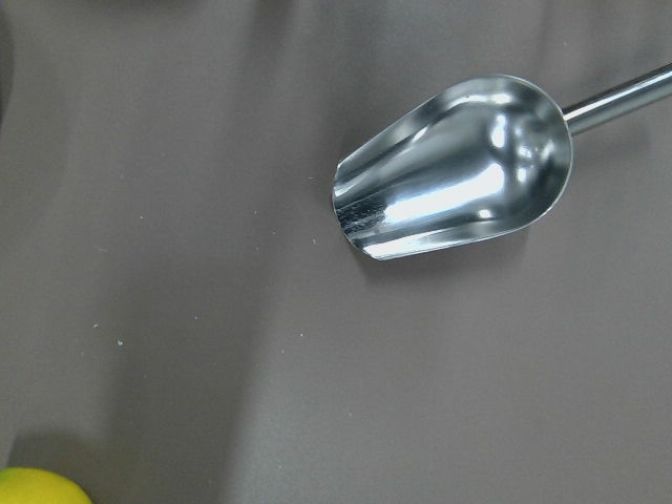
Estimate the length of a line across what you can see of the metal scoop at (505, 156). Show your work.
Real size ~ 9.4 cm
Edge pixels: (489, 76), (521, 228)
Size in pixels = sqrt((521 - 489)**2 + (228 - 76)**2) = 155 px
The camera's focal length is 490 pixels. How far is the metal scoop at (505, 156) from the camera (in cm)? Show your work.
Distance from the camera = focal length * real size / size in pixels = 490 * 9.4 / 155 = 29.7 cm
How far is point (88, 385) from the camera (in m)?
0.315
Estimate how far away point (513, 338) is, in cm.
32.8
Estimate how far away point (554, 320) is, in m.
0.330
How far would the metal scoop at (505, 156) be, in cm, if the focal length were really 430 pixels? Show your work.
Distance from the camera = focal length * real size / size in pixels = 430 * 9.4 / 155 = 26.1 cm
